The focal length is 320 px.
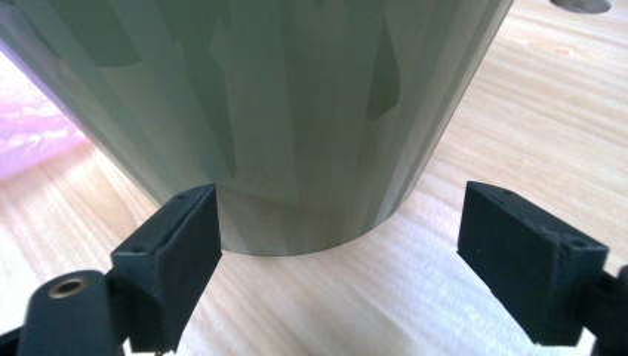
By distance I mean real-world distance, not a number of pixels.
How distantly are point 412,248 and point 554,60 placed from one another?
199 millimetres

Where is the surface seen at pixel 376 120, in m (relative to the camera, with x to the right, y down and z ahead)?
(0.018, -0.016, 0.092)

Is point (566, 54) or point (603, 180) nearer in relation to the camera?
point (603, 180)

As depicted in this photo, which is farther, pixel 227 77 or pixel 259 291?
pixel 259 291

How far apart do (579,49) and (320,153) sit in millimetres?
264

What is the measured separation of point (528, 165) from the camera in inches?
6.89

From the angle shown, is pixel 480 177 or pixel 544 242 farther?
pixel 480 177

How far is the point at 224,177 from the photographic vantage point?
8.6cm

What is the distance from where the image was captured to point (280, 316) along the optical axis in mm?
130

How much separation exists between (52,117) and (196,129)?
0.19m

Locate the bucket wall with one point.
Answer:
[273,97]

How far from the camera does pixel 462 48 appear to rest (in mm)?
87

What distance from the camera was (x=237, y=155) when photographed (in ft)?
0.27

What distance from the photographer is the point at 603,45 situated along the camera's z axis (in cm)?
24.6

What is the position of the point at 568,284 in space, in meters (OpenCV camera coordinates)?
(0.049, 0.020, 0.061)

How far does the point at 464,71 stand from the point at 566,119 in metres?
0.15

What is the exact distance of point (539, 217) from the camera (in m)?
0.07

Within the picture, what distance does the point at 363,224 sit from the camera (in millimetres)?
142
